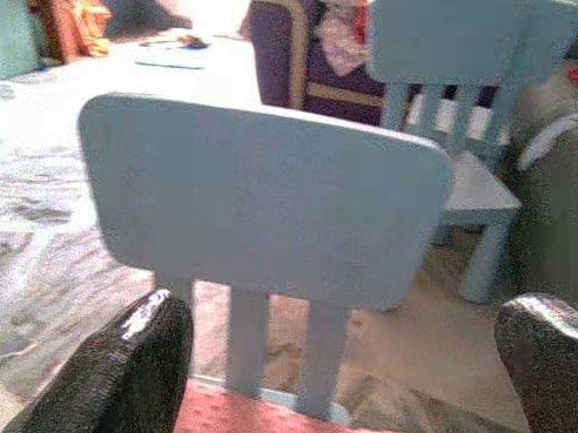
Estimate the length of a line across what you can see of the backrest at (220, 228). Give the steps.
Actual size ≈ 34.1 cm
Endpoints: (93, 187), (405, 289)
Size in pixels = √((405 − 93)² + (289 − 187)²) = 328 px
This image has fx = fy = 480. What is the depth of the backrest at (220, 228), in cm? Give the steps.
Distance = focal length × actual size / size in pixels = 480 × 34.1 / 328 = 49.9 cm
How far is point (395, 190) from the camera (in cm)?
45.6
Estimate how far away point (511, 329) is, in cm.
9.8
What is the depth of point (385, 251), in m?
0.484
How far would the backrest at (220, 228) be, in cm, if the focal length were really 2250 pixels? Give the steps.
Distance = focal length × actual size / size in pixels = 2250 × 34.1 / 328 = 233.9 cm
